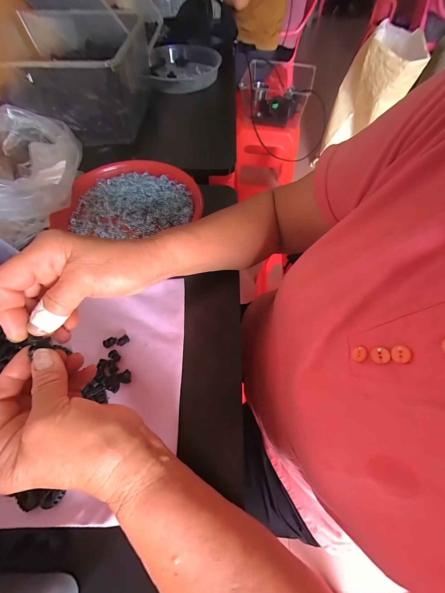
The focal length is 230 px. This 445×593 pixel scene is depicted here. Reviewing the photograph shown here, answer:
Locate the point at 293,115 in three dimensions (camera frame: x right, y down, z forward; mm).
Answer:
(335, -853, 1083)

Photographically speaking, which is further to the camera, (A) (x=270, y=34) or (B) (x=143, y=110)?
(A) (x=270, y=34)

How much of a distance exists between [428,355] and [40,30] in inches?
35.11

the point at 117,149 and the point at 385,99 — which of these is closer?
the point at 117,149

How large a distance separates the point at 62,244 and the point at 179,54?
85.5cm

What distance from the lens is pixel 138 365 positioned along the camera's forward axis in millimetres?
279

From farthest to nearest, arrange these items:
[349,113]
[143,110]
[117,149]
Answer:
[349,113], [143,110], [117,149]

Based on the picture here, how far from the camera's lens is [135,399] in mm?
260

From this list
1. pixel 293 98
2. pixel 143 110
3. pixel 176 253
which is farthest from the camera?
pixel 293 98

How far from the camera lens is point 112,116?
0.445 metres

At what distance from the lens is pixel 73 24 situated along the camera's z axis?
55.4 centimetres

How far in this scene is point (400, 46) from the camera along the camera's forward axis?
1291 mm

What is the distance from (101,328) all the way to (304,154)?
4.957ft

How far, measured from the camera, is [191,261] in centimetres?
25.8

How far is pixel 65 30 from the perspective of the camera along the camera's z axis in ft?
1.903

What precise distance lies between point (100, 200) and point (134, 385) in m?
0.323

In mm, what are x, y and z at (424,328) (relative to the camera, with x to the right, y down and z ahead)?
(138, 22, 157)

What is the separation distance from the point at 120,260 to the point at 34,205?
222 millimetres

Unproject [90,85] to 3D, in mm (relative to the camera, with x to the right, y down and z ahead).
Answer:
(-243, -388, 423)

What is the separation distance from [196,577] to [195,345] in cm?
33.3

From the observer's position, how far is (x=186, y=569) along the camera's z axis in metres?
0.147

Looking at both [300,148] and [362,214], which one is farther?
[300,148]

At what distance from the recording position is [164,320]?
30.5cm
